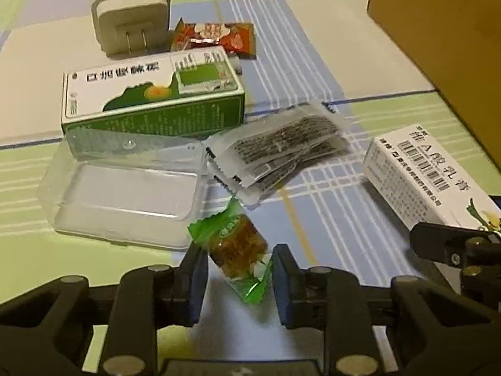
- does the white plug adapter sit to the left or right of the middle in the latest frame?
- Left
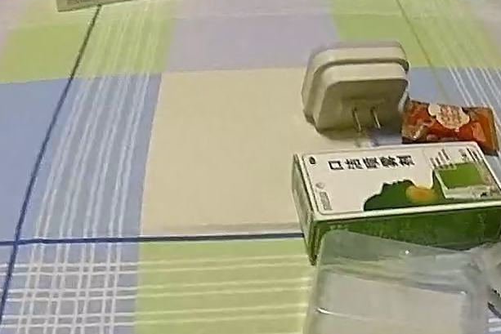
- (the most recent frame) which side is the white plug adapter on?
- Right
